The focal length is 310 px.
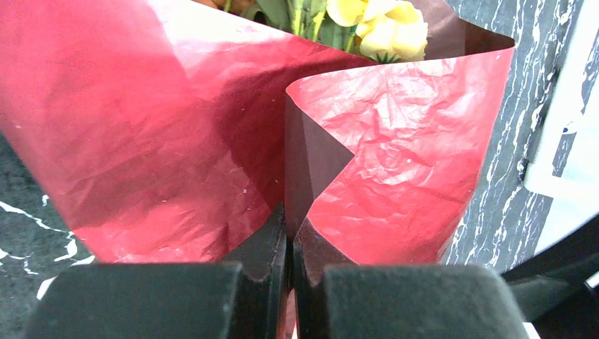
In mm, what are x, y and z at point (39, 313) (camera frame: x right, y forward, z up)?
(-26, 31, -14)

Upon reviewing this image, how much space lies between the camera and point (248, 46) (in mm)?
112

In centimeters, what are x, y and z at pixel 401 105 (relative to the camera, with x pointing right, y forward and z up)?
(5.3, 14.9, 3.3)

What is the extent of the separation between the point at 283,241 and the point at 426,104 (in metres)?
0.108

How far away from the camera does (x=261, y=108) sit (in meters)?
0.126

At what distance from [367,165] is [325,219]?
0.116 ft

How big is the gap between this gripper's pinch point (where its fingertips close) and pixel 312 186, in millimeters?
50

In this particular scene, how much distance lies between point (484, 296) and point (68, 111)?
0.129 meters

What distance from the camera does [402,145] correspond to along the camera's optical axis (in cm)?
15.8

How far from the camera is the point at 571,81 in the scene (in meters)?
0.457

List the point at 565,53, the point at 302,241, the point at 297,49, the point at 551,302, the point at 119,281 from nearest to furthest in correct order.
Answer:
the point at 119,281
the point at 302,241
the point at 297,49
the point at 551,302
the point at 565,53

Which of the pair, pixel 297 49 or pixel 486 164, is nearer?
pixel 297 49

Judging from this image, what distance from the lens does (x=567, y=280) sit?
18.6 cm

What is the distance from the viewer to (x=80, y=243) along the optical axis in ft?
0.551

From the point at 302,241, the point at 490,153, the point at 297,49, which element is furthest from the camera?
the point at 490,153

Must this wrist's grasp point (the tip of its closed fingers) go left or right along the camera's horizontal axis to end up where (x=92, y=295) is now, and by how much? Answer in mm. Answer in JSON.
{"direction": "left", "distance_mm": 19}

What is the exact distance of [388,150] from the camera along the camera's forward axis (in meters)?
0.157

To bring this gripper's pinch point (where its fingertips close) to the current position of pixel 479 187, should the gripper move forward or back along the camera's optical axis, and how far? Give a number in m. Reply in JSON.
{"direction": "forward", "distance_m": 0.282}

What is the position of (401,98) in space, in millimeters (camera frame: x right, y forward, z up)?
(52, 148, 36)

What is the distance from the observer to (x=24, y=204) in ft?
0.487

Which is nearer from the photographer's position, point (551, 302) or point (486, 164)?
point (551, 302)

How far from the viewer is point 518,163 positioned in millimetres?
489

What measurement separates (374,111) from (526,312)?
0.610ft

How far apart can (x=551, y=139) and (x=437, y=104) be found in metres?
0.473

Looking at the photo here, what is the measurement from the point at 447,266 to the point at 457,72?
15.0 cm

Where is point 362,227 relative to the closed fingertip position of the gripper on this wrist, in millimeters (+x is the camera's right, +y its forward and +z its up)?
(40, 20, -13)

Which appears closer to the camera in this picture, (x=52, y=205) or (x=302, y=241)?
(x=302, y=241)
